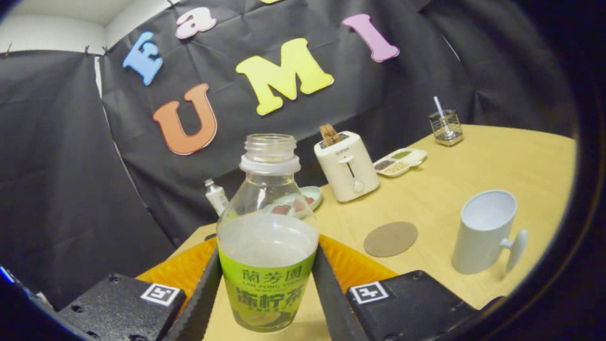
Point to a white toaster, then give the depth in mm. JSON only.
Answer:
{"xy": [346, 165], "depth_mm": 492}

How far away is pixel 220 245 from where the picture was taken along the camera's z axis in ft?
0.35

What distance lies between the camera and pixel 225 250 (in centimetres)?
10.2

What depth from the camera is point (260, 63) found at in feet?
2.37

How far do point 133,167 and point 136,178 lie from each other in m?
0.06

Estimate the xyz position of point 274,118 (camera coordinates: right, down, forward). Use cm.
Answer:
(-10.6, -22.7, 76.3)

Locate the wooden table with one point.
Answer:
(470, 174)

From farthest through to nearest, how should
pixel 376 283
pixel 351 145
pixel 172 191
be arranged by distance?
pixel 172 191, pixel 351 145, pixel 376 283

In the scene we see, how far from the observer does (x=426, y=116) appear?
2.490ft

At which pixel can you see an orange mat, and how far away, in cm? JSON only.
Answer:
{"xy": [172, 270], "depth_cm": 8.4}

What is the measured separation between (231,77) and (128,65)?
2.193ft

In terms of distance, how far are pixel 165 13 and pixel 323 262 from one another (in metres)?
1.39

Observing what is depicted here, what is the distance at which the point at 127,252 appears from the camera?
555 mm

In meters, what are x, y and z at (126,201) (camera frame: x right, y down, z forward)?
(-0.758, 0.183, 0.663)

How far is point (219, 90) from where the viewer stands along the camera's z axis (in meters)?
0.73

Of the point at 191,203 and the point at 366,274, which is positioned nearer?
the point at 366,274

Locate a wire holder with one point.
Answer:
[446, 127]

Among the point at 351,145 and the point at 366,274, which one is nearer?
the point at 366,274

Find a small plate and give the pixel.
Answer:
(306, 192)

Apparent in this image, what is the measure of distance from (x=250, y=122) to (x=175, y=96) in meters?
0.38

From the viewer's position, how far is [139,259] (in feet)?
1.95

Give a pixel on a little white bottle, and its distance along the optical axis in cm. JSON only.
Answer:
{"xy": [216, 195], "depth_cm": 55.4}

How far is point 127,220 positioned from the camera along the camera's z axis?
2.070 ft
